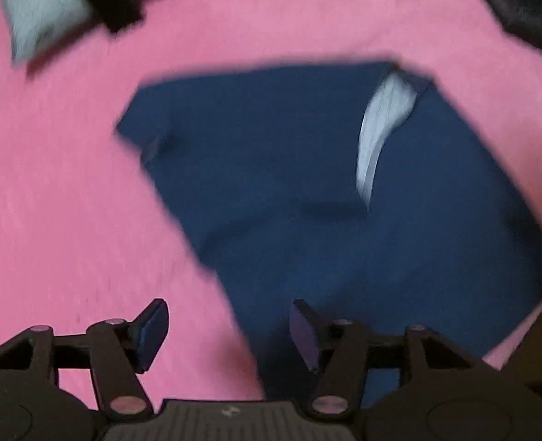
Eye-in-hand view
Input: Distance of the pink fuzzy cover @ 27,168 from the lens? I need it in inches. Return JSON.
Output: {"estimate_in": 15.7}
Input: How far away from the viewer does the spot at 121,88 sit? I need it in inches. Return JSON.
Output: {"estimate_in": 17.5}
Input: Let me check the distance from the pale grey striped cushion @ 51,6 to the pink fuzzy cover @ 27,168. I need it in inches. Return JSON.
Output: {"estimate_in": 11.5}
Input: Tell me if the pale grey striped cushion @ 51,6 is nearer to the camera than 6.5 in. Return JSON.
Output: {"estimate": false}
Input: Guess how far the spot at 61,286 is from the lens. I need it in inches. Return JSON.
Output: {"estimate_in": 13.5}
